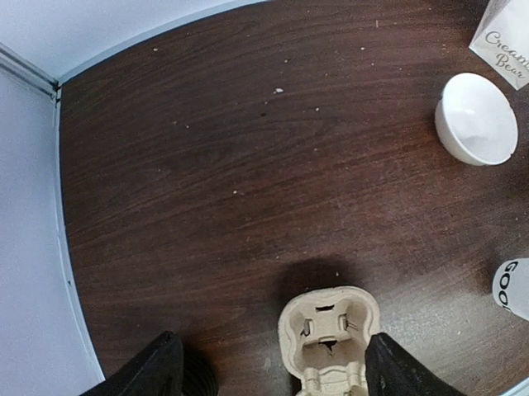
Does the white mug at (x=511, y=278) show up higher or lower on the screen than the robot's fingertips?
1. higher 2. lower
1
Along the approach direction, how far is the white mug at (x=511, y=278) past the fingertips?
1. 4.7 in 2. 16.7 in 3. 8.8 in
1
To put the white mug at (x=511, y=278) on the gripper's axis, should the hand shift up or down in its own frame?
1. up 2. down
2
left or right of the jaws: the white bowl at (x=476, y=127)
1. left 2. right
2
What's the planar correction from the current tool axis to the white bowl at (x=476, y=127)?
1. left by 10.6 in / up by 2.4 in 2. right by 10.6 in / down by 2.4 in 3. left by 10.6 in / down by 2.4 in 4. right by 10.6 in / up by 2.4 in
4
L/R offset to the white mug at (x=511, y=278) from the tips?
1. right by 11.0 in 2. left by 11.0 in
1
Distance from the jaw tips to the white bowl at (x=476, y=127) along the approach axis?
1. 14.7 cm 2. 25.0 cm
2
